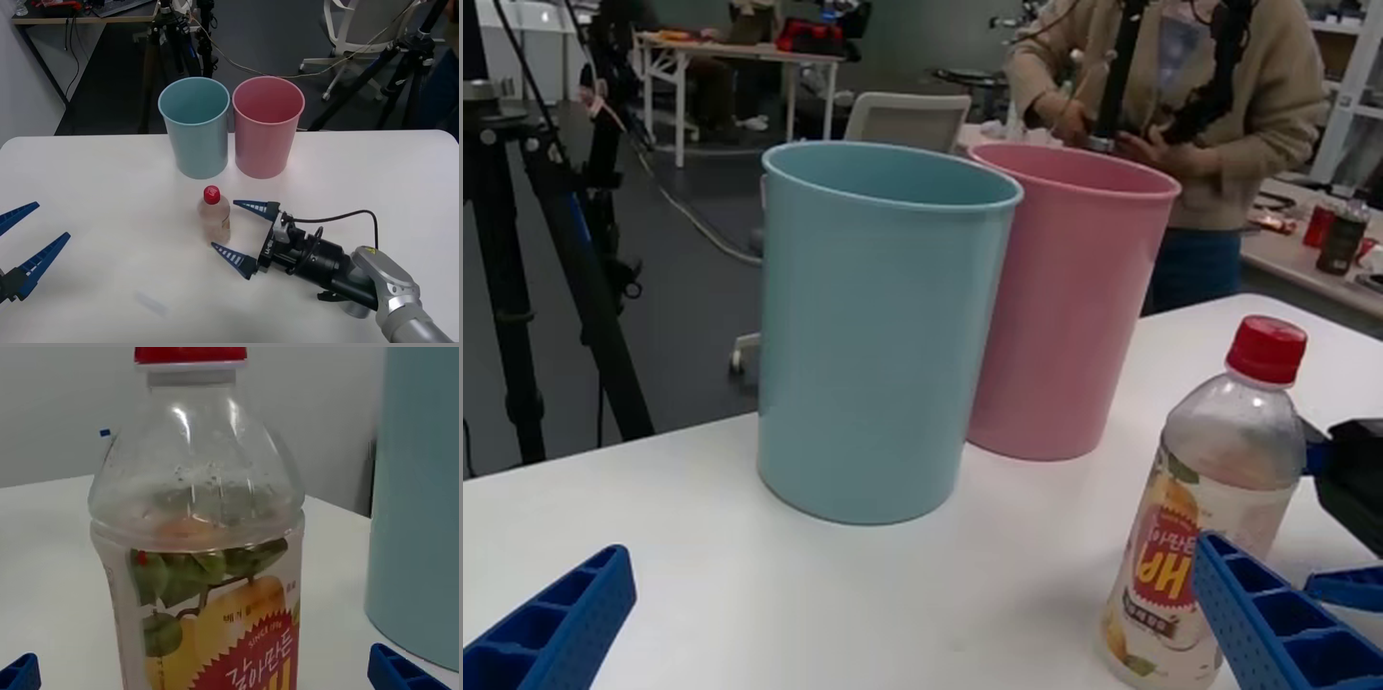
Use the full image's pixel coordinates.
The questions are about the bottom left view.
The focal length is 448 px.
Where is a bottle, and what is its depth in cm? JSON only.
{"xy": [206, 623], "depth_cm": 12.2}
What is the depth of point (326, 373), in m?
1.570
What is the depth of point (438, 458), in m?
0.245
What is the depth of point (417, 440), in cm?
25.5
